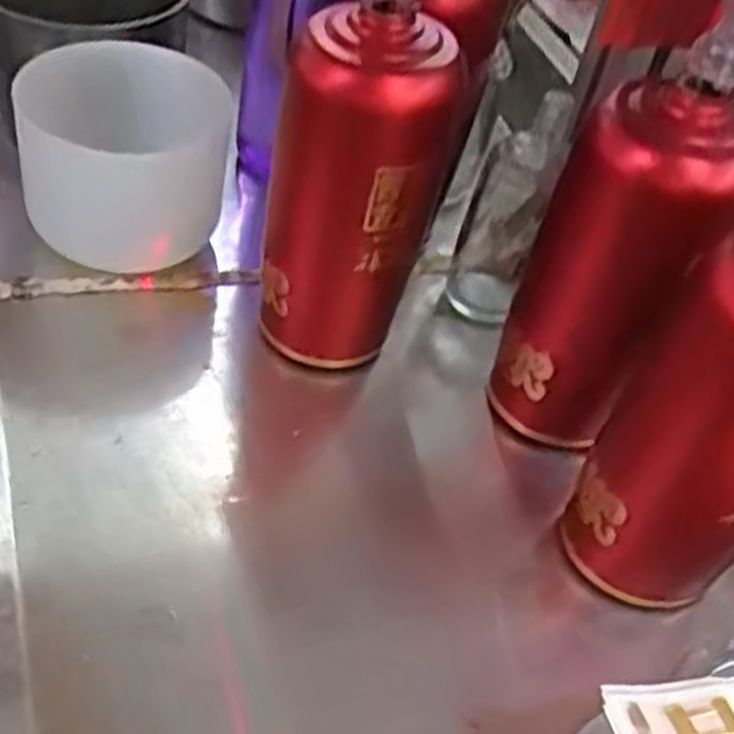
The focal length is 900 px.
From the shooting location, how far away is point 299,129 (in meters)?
0.450

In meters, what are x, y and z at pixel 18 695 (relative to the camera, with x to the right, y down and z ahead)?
(-0.141, 0.131, 0.326)

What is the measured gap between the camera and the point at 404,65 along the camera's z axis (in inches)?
17.08

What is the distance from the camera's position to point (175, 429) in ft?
1.535

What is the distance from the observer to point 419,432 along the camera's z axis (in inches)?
21.73

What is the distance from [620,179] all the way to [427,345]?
0.561 feet

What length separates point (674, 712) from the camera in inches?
12.38

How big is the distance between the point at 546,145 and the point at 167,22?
23.8cm

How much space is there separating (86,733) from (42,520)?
0.385 ft

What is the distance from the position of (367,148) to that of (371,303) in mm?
85

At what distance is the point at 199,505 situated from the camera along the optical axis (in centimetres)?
43.1

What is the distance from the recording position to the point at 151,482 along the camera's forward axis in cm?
43.3

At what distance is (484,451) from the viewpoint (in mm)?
526

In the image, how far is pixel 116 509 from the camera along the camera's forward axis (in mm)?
416

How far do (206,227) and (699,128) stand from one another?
0.269 metres

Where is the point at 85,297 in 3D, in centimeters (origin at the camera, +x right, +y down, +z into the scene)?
(-16.8, -3.8, 53.1)

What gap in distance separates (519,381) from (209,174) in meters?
0.205

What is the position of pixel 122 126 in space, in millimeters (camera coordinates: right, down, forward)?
(-149, -136, 560)
